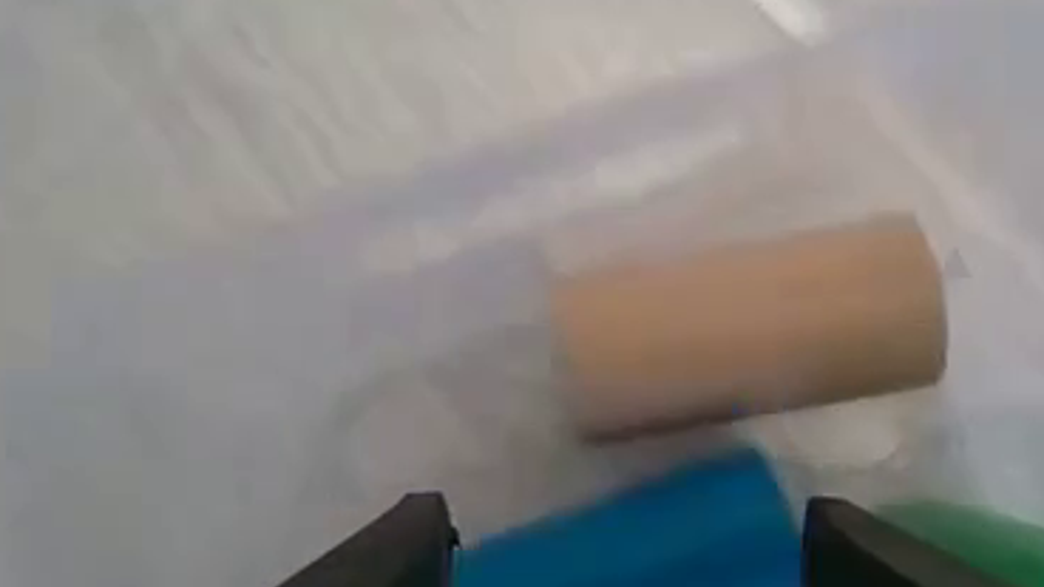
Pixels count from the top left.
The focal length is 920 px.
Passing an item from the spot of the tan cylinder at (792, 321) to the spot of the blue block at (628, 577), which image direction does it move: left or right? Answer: Left.
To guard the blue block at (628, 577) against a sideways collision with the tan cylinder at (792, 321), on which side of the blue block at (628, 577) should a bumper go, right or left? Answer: Right.
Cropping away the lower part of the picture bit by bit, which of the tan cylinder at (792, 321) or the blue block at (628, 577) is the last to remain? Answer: The tan cylinder.
